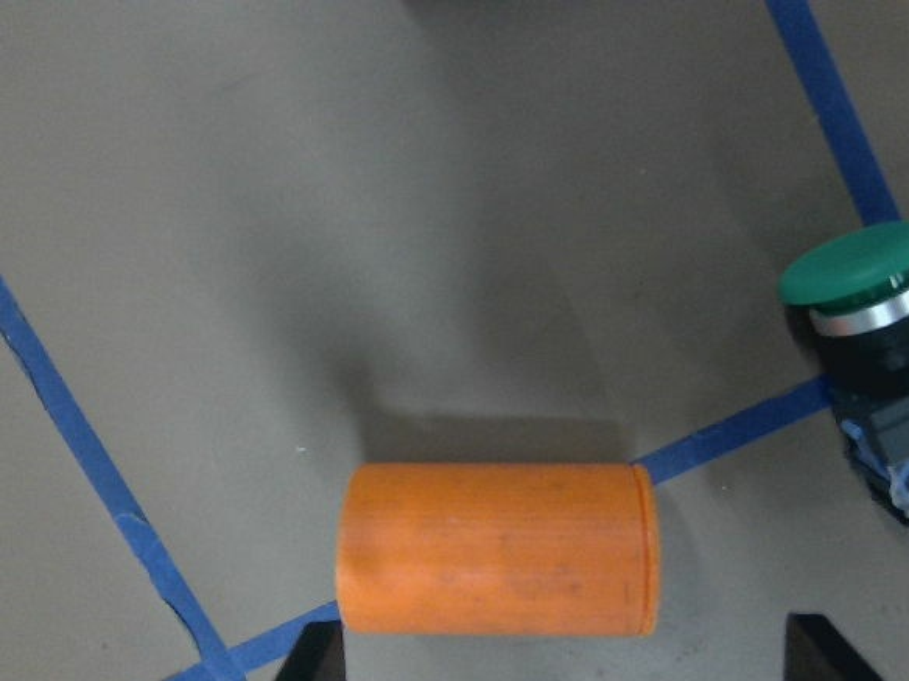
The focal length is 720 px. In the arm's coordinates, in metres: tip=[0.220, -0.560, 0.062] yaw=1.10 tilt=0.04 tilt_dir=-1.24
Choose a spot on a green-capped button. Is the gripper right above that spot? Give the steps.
Green-capped button: at (877, 257)
Going straight down, the gripper lands at: (555, 596)
Gap right in the picture ≈ 0.079 m
Gap up in the picture ≈ 0.082 m
Picture right, in the arm's axes = (cos(yaw), sin(yaw)) = (cos(1.10), sin(1.10)) = (0.454, 0.891)
Picture up, in the arm's axes = (-sin(yaw), cos(yaw)) = (-0.891, 0.454)
Move = gap right * picture right + gap up * picture up = 0.079 * (0.454, 0.891) + 0.082 * (-0.891, 0.454) = (-0.037, 0.108) m
Goal = tip + move = (0.220, -0.560) + (-0.037, 0.108) = (0.183, -0.452) m
Length of the move = sqrt((-0.037)^2 + 0.108^2) = 0.114 m
Lined up (within 0.02 m)? 0.114 >= 0.02, so no
